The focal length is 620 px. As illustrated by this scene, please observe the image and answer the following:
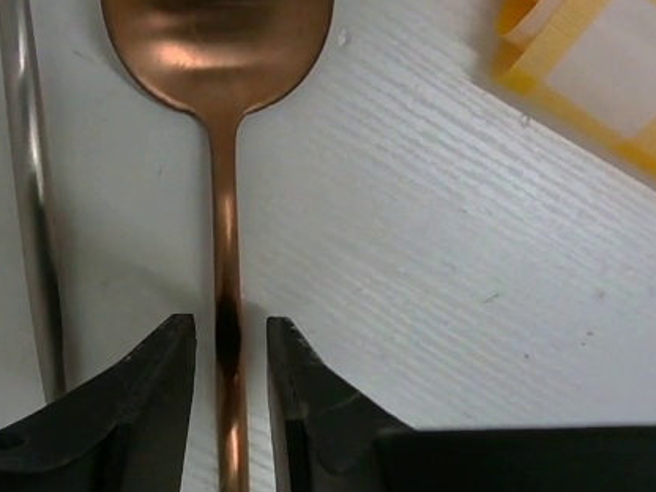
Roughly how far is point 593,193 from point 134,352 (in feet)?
0.392

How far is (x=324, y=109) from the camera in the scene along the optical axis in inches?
5.84

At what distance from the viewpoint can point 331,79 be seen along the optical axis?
0.484ft

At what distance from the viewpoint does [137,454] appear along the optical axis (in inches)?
3.13

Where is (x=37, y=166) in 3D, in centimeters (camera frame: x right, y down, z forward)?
(-6.8, -1.9, 13.7)

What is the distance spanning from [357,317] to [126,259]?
0.195 ft

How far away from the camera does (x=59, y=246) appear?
0.467ft

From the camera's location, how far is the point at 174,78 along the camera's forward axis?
13.3cm

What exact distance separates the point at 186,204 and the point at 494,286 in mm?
81

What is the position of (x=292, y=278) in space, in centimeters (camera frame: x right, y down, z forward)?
(-0.9, 0.8, 15.4)

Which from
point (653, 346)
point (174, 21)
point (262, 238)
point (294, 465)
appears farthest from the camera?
point (653, 346)

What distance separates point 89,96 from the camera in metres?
0.138

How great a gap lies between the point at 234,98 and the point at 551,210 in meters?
0.085

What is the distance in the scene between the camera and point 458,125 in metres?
0.154

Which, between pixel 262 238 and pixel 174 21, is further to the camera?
pixel 262 238

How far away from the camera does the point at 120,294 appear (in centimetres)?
14.7

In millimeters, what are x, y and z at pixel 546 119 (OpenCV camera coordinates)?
(53, -31, 157)

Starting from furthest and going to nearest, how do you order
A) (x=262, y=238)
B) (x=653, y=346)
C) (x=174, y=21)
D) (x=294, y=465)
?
(x=653, y=346)
(x=262, y=238)
(x=174, y=21)
(x=294, y=465)

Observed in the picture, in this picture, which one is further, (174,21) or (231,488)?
(231,488)

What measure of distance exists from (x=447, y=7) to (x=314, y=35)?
0.114 ft

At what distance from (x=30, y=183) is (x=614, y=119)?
134 mm

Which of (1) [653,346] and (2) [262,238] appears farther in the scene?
(1) [653,346]

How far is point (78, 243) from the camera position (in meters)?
0.144
